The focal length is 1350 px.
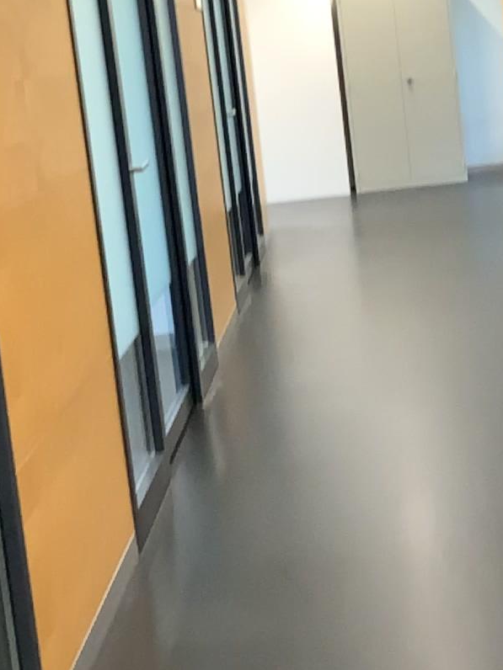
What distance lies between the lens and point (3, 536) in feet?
8.71

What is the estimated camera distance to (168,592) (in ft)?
11.6

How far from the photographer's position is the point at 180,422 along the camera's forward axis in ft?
15.4

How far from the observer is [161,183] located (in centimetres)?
457

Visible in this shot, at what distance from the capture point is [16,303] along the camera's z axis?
2.81m

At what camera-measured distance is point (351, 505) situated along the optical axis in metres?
3.98

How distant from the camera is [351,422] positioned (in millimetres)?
4763
